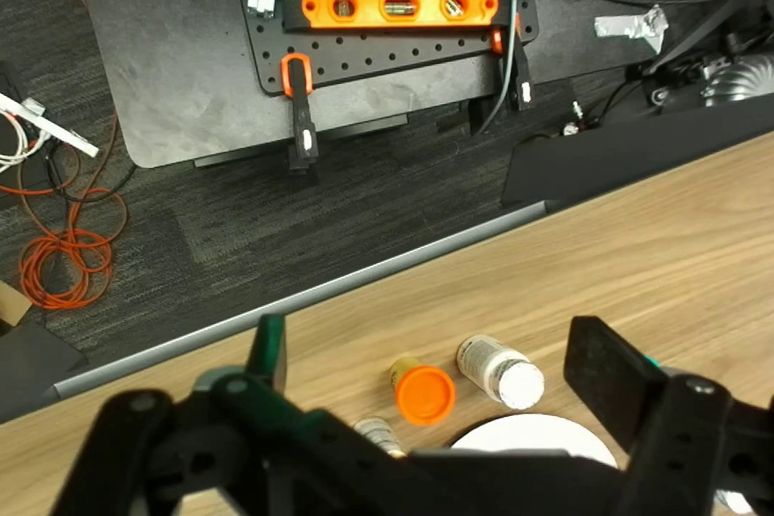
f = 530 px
1. Identify the one closer to the camera: the plate or the white bottle. Answer in a sentence.
Comparing the plate with the white bottle, the nearer to the camera is the white bottle.
2. Please check if the white bottle's width goes beyond 0.08 m. (Y/N)
N
3. Set the gripper width for the orange-lidded tub: how wide is it? Answer in a sentence.
Side to side, the width of the orange-lidded tub is about 0.053 m.
